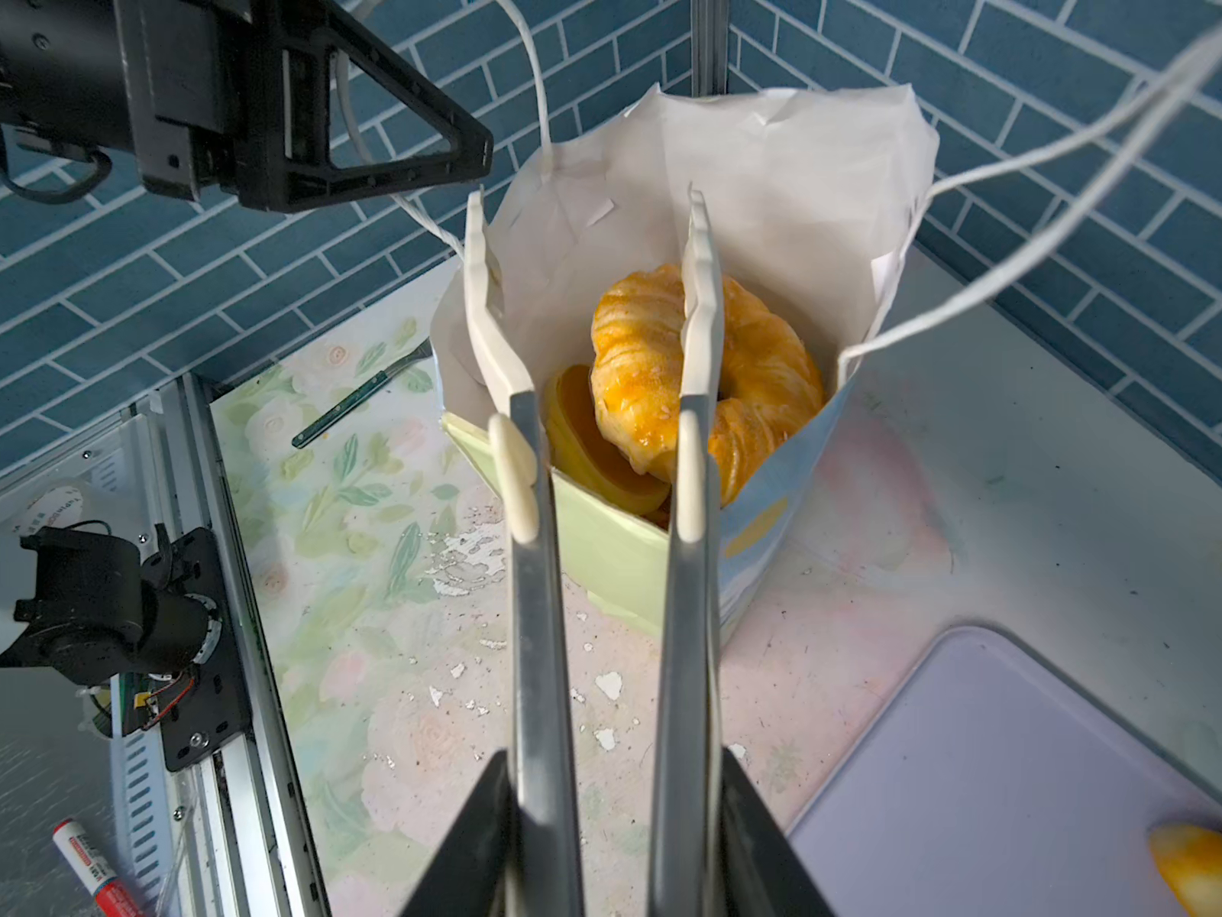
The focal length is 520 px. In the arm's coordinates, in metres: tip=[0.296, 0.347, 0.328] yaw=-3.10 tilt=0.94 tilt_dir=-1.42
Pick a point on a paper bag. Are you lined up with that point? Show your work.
Paper bag: at (808, 170)
Spot straight below the gripper: (599, 776)
Offset right in the picture: about 0.085 m
Offset up in the picture: about 0.216 m
Picture right, in the arm's axes = (cos(yaw), sin(yaw)) = (cos(-3.10), sin(-3.10)) = (-0.999, -0.042)
Picture up, in the arm's axes = (-sin(yaw), cos(yaw)) = (0.042, -0.999)
Move = offset right * picture right + offset up * picture up = 0.085 * (-0.999, -0.042) + 0.216 * (0.042, -0.999) = (-0.076, -0.219) m
New position = tip + move = (0.296, 0.347) + (-0.076, -0.219) = (0.220, 0.128) m
Length of the move = sqrt((-0.076)^2 + (-0.219)^2) = 0.232 m
Lined up (within 0.02 m)? 0.232 >= 0.02, so no
